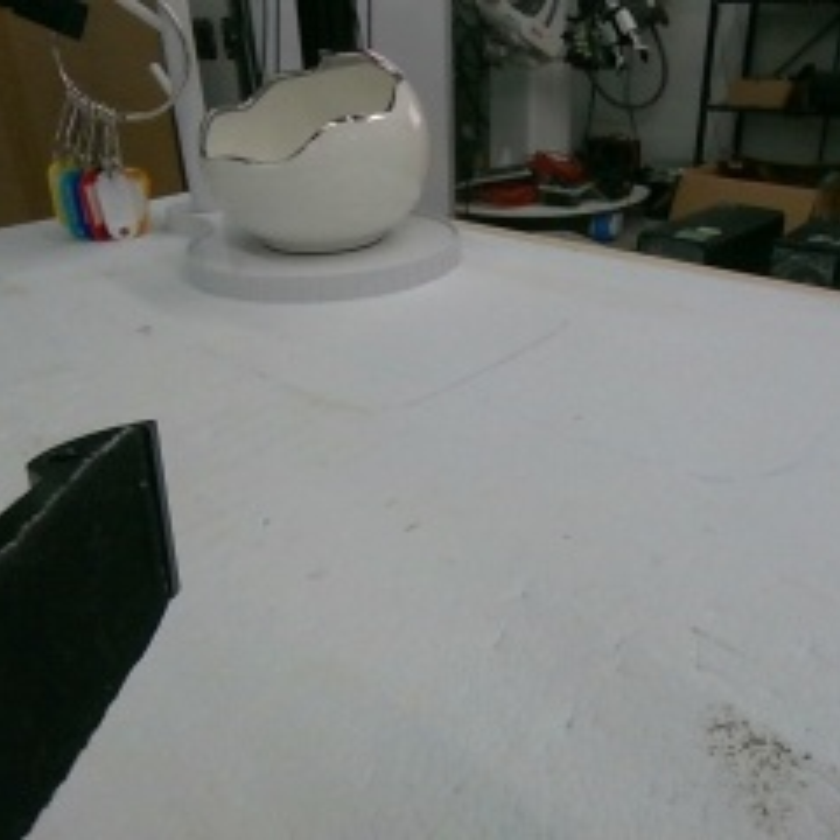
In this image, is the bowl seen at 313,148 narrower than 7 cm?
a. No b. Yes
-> a.
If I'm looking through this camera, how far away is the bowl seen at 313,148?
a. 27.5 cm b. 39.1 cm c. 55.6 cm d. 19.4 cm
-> b.
